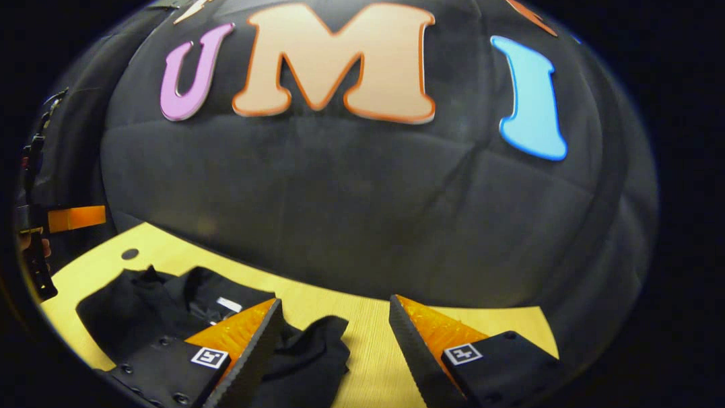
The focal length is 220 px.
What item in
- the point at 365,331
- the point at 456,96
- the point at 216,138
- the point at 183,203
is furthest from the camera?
the point at 183,203

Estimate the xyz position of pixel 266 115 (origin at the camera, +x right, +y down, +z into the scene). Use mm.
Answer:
(-171, -195, 359)

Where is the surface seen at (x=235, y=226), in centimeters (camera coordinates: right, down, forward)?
(-27.9, 5.1, 43.4)

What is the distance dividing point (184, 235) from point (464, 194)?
2.224ft

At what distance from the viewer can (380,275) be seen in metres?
0.432

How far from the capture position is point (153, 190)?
415 mm

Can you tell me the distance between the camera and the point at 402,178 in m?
0.376

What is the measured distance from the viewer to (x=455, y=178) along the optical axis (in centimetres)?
36.7

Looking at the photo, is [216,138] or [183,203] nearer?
[216,138]

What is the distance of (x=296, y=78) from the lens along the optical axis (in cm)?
33.1

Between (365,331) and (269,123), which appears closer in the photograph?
(365,331)

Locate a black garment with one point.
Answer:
(136, 308)

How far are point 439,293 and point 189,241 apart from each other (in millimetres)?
637

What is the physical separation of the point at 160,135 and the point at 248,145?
31.2 cm

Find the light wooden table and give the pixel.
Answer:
[459, 315]

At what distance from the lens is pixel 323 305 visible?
1.096 ft

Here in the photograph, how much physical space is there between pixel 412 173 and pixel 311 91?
0.782ft

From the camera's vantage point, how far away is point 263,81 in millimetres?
335

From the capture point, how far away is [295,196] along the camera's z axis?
40.3cm
